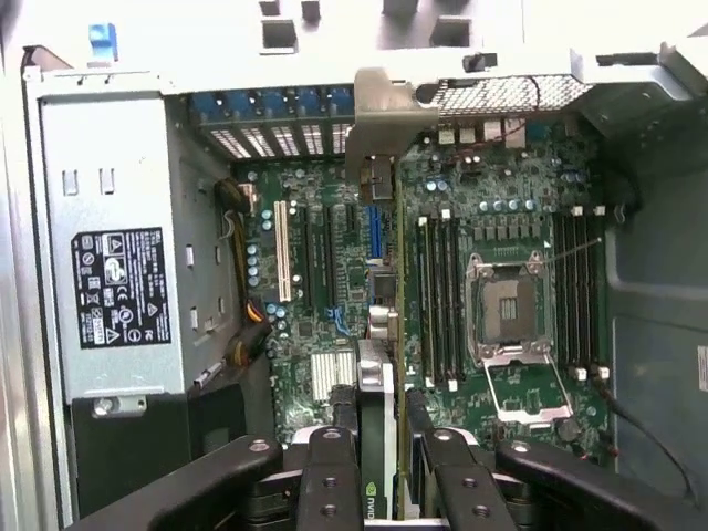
The gpu at column 378, row 388 is how far from the camera?
A: 13.6cm B: 7.2cm
A
Roughly how much farther back than the point at column 126, row 226 is the motherboard at column 499, row 209?
A: 20.3cm B: 28.9cm C: 14.3cm
C
For this image, is the point at column 101, row 324 less than 10cm away from the camera?
A: Yes B: No
B
The point at column 283, row 331 — depth?
A: 78.5cm B: 19.2cm C: 38.9cm D: 9.5cm
C
I want to know how far the point at column 335, row 303 is from the camera.
A: 25.7cm B: 37.9cm
B
